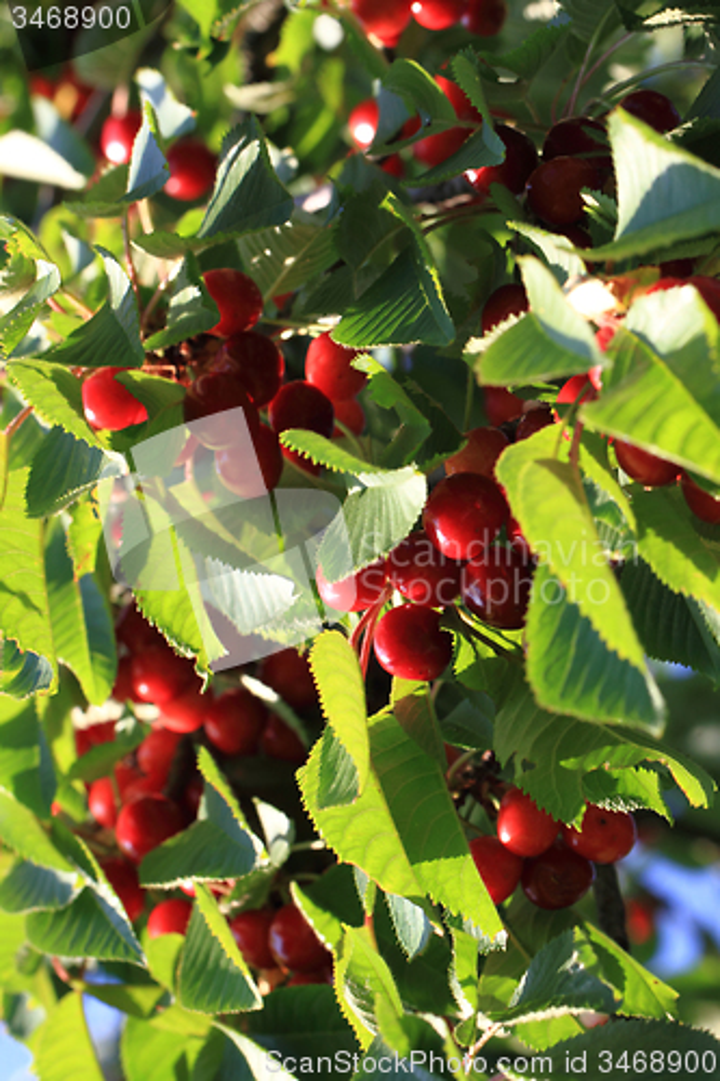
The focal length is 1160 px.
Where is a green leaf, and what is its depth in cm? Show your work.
Pixel: (212, 965)
Edge pixels: (197, 883), (225, 1012)
Size in pixels = √((225 - 197)² + (1012 - 883)²) = 132 px
Physical size ≈ 3.8 cm
Distance = focal length × physical size / size in pixels = 1160 × 3.8 / 132 = 33.4 cm
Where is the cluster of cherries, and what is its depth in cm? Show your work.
Pixel: (548, 850)
Edge pixels: (476, 861), (636, 837)
Size in pixels = √((636 - 476)² + (861 - 837)²) = 162 px
Physical size ≈ 4.6 cm
Distance = focal length × physical size / size in pixels = 1160 × 4.6 / 162 = 32.9 cm
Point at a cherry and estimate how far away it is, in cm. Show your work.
Pixel: (498, 586)
Edge pixels: (494, 545), (504, 630)
Size in pixels = √((504 - 494)² + (630 - 545)²) = 86 px
Physical size ≈ 2.0 cm
Distance = focal length × physical size / size in pixels = 1160 × 2.0 / 86 = 27.0 cm
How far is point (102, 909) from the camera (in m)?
0.36
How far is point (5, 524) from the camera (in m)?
0.32
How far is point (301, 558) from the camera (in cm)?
29.0
